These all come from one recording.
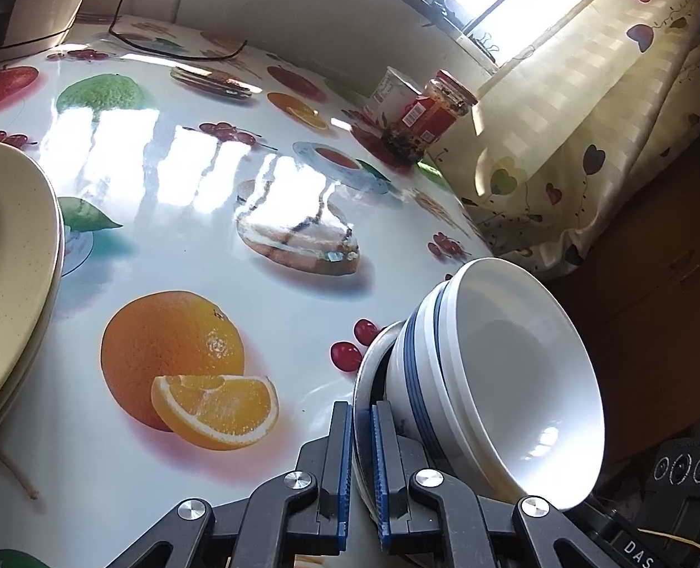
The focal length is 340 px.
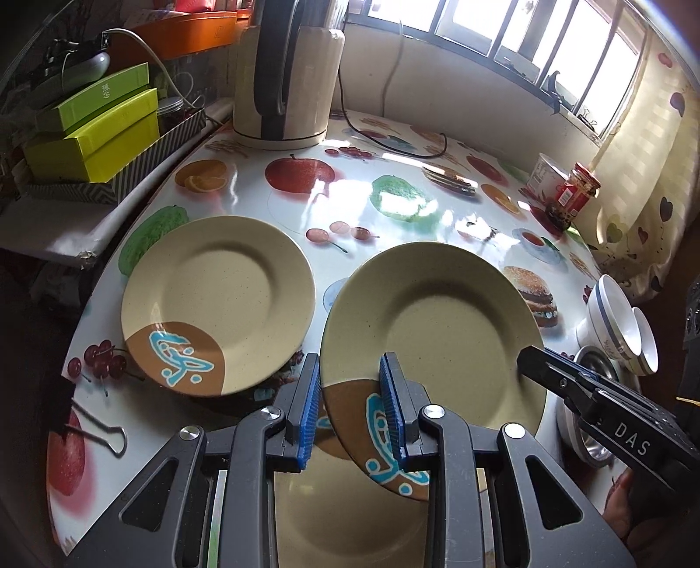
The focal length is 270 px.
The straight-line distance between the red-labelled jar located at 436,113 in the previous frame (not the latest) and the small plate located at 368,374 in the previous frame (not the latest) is 15 inches.
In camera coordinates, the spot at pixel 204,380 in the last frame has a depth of 5 inches.
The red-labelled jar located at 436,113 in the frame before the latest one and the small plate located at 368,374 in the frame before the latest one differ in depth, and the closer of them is the small plate.
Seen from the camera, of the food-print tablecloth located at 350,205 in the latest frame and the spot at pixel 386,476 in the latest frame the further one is the food-print tablecloth located at 350,205 in the latest frame.
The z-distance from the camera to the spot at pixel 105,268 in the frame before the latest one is 5 inches.
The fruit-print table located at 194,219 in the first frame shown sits 7 inches from the camera.
